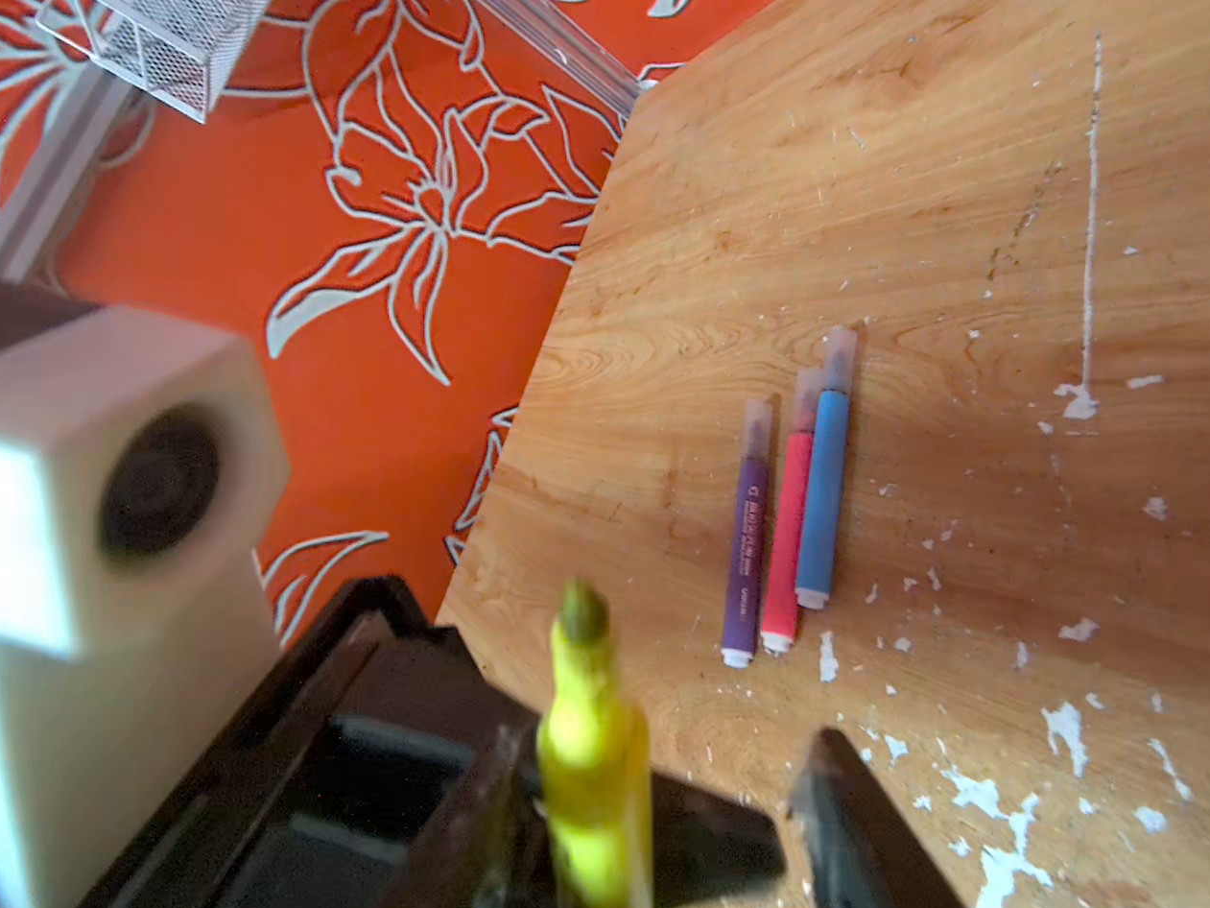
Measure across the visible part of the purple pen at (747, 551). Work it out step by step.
Physical size ~ 13.7 cm
Edges: (737, 667), (762, 401)
Apparent size = sqrt((762 - 737)**2 + (667 - 401)**2) = 267 px
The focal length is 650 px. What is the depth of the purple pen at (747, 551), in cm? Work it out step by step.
Distance = focal length * physical size / apparent size = 650 * 13.7 / 267 = 33.4 cm
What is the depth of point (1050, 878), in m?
0.195
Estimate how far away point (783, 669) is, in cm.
29.9
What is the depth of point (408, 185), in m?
0.687
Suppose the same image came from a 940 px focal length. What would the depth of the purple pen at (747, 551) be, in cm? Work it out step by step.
Distance = focal length * physical size / apparent size = 940 * 13.7 / 267 = 48.2 cm
